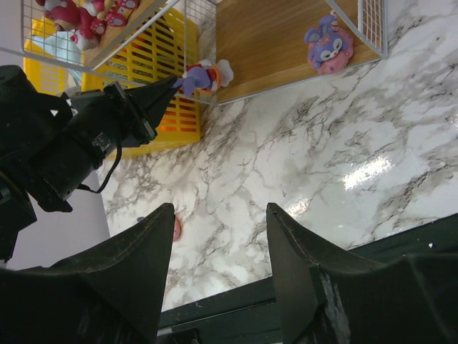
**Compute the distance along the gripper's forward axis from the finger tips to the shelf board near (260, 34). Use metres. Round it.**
About 0.39 m.

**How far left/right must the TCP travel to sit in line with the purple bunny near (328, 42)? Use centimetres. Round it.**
12 cm right.

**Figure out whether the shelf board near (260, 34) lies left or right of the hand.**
Right.

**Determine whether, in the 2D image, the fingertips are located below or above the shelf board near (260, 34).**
Below.

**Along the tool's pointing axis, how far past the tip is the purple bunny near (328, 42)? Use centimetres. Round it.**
About 24 cm.

